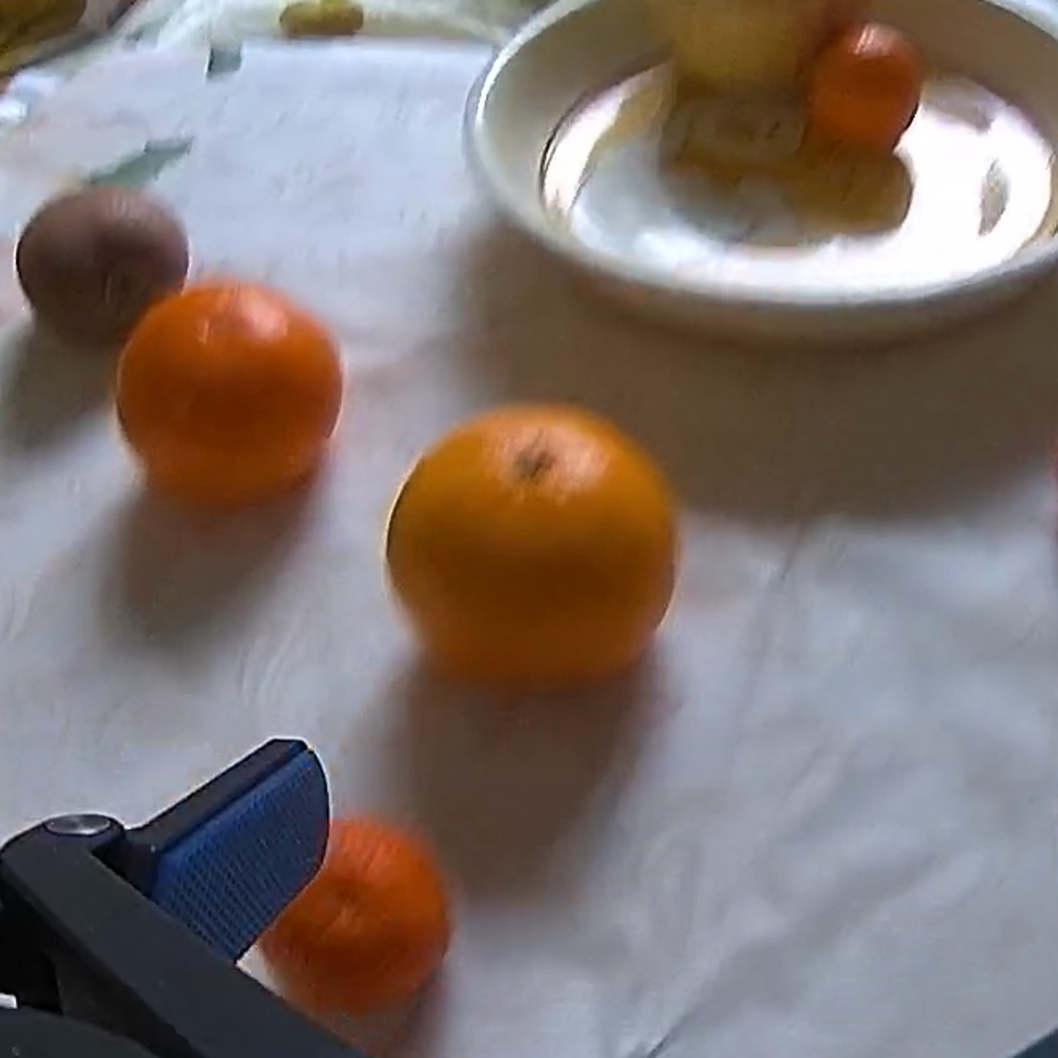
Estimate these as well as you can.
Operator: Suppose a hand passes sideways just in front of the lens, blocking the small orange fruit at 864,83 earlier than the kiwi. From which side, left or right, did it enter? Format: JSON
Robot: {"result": "right"}
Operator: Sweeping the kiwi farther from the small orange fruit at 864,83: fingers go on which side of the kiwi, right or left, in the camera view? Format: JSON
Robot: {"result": "right"}
